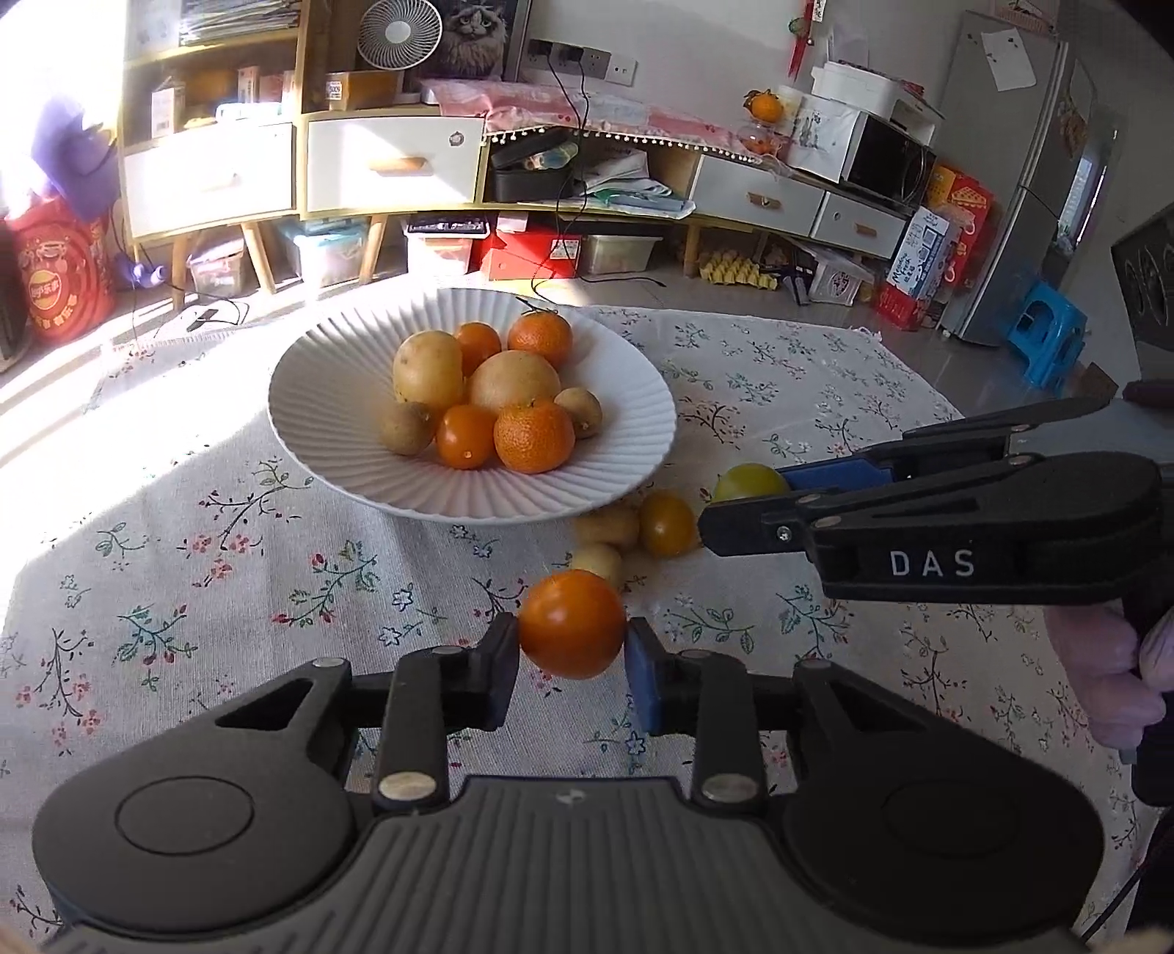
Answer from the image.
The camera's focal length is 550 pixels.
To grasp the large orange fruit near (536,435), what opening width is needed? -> 3.6 centimeters
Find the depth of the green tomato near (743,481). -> 17.7 centimeters
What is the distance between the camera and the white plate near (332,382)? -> 26.1 centimeters
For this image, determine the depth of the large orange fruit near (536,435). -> 24.0 centimeters
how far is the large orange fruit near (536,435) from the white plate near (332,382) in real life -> 11.5 centimeters
